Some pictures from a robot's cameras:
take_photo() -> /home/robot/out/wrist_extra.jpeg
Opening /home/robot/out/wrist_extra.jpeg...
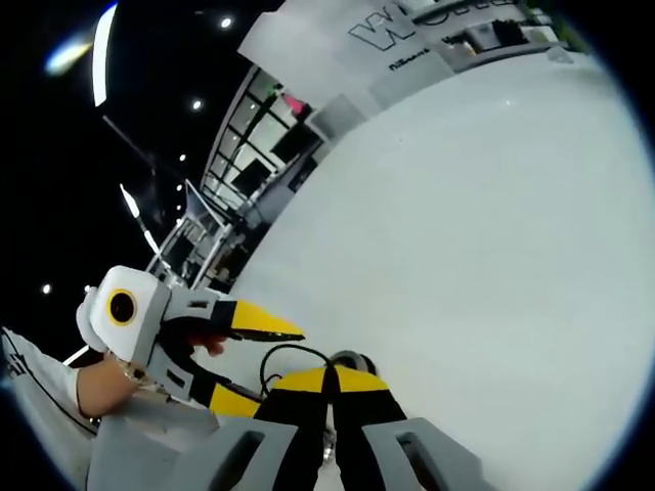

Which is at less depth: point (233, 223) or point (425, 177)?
Point (425, 177)
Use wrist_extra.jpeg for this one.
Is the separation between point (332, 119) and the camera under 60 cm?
No
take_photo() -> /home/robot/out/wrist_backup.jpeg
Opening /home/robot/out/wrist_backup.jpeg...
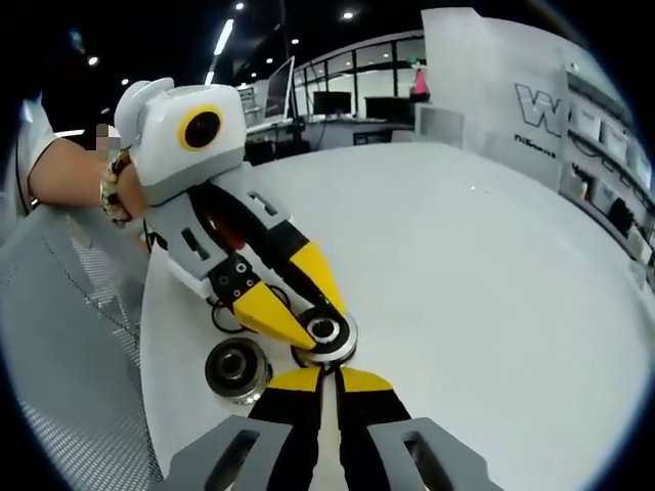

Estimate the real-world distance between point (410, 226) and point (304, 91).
514 cm
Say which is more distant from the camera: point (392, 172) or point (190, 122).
Point (392, 172)
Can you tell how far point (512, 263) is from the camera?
19 cm
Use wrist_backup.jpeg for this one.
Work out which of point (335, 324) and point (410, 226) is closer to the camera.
Point (335, 324)
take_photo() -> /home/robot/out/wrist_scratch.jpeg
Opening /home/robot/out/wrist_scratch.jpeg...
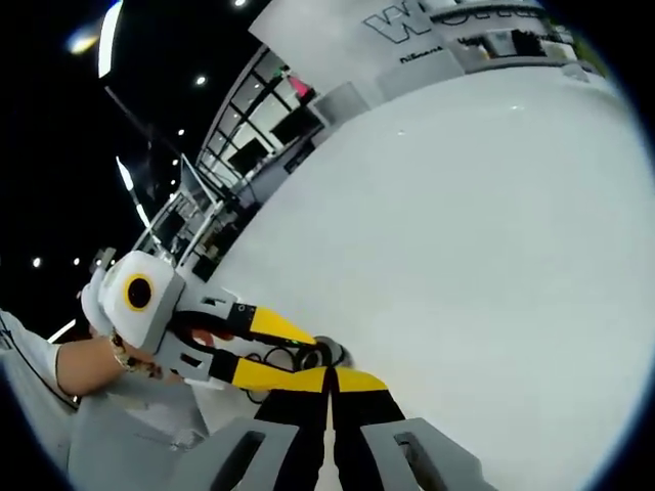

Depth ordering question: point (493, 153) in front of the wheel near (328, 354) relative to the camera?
No
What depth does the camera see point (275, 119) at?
304 cm
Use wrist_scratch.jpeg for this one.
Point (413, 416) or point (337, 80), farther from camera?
Point (337, 80)
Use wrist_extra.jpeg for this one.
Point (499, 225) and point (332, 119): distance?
172 cm
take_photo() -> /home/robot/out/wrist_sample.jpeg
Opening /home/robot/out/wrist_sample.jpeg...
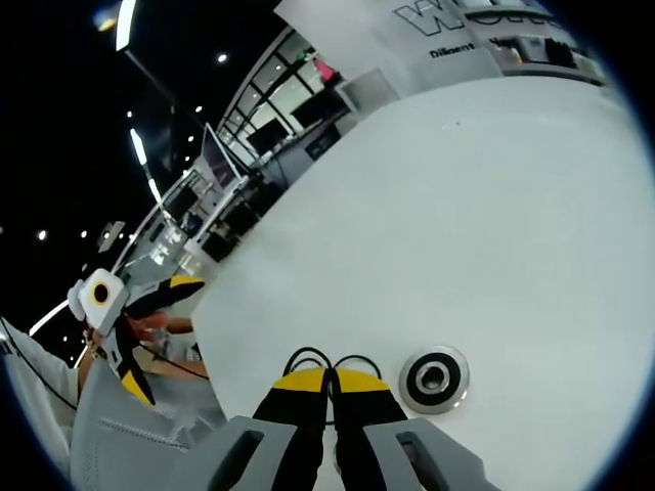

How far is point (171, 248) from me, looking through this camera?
411 cm
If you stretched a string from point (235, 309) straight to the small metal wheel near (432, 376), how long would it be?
31 cm
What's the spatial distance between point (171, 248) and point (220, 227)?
187 cm
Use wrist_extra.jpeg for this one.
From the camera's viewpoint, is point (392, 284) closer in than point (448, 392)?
No
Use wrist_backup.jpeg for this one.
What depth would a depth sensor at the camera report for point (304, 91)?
371 cm
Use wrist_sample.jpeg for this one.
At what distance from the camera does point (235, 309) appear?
32 cm
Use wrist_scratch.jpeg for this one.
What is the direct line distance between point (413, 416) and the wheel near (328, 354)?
7 cm
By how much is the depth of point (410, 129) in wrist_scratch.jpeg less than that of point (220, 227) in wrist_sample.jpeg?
318 cm
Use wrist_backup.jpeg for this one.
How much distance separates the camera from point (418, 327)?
14 cm
